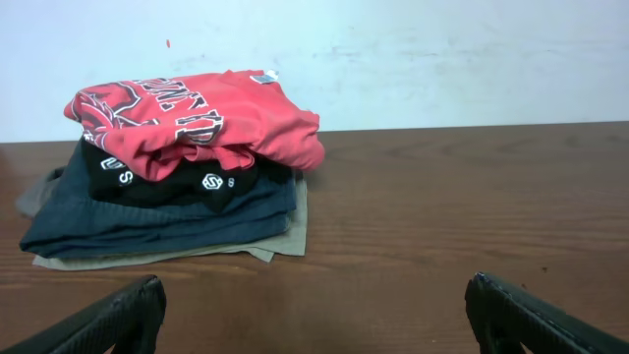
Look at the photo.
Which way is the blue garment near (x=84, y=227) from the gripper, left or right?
The lateral correction needed for the blue garment near (x=84, y=227) is to the left.
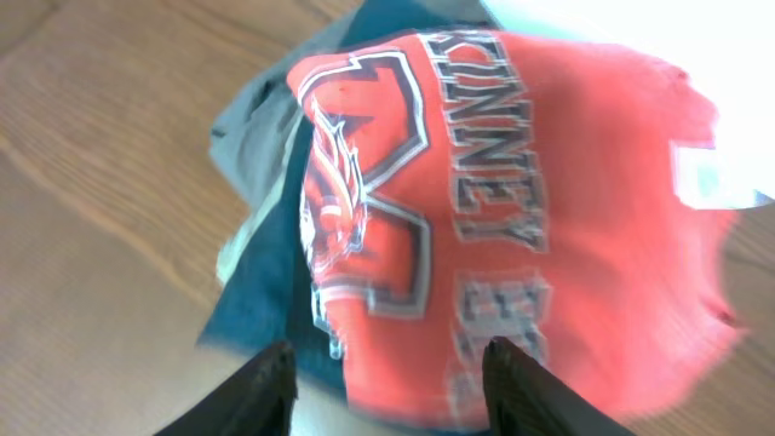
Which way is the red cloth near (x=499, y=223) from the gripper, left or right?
The lateral correction needed for the red cloth near (x=499, y=223) is to the right.
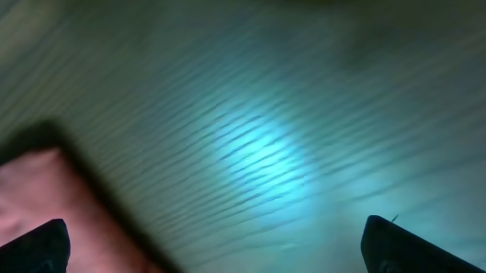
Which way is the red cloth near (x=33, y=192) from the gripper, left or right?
The lateral correction needed for the red cloth near (x=33, y=192) is to the left.
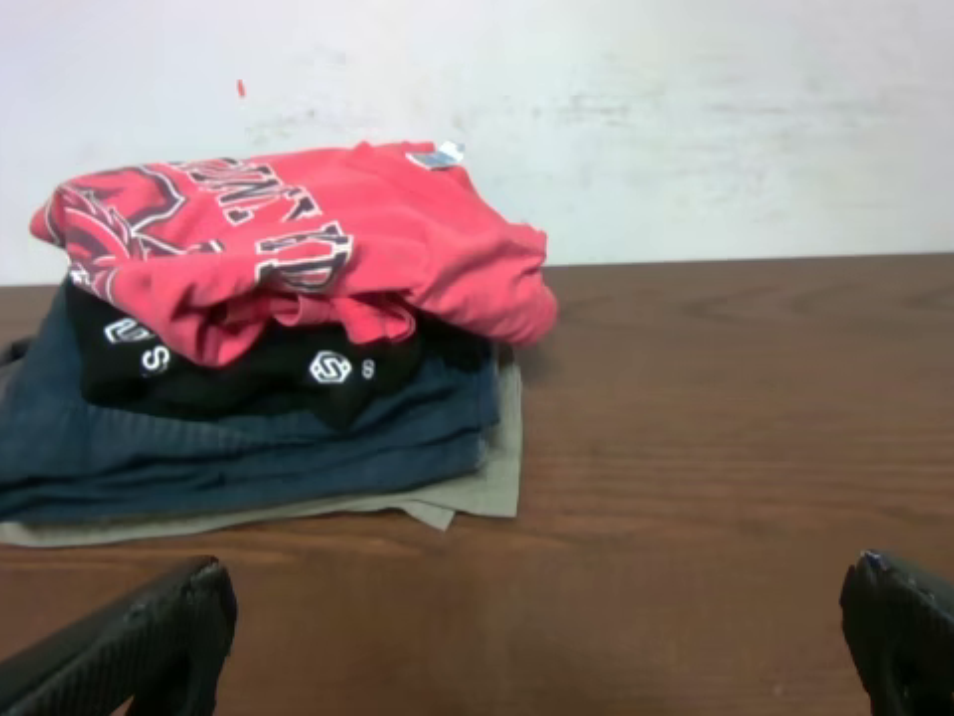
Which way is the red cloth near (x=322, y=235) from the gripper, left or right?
The lateral correction needed for the red cloth near (x=322, y=235) is to the left.
